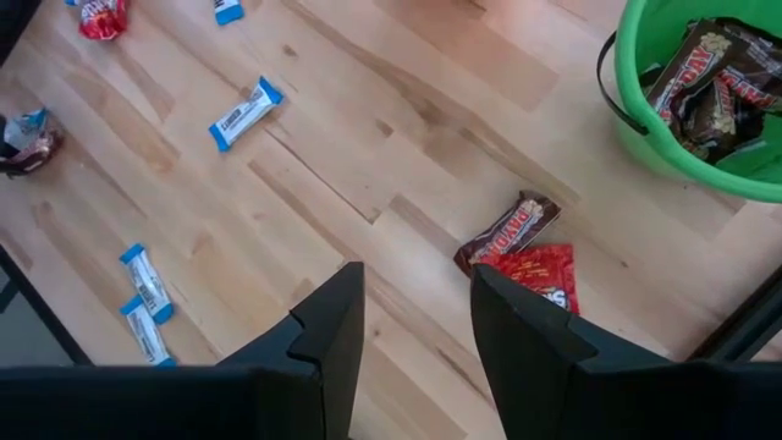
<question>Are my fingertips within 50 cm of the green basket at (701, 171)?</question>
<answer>Yes.</answer>
